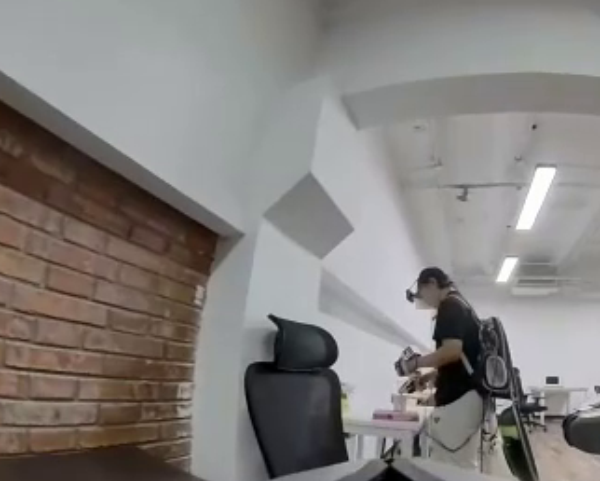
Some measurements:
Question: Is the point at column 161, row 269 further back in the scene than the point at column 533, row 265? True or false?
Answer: false

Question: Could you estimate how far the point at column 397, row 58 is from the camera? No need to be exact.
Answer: about 4 feet

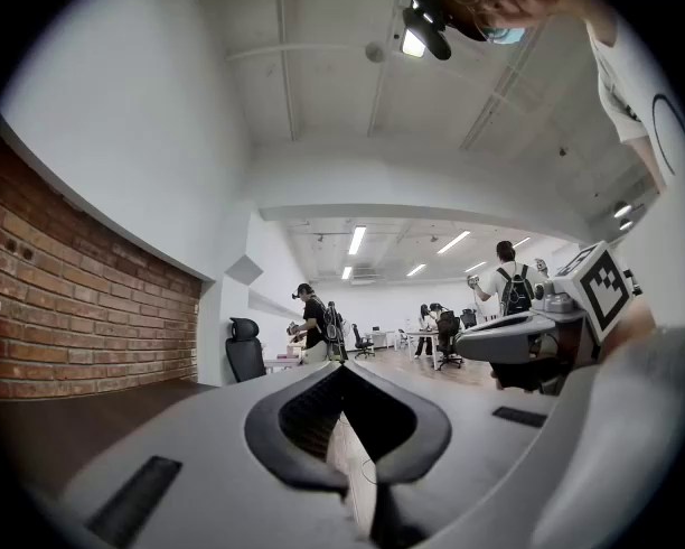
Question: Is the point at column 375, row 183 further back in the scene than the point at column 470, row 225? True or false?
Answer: false

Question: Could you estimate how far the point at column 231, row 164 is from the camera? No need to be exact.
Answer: about 4 feet

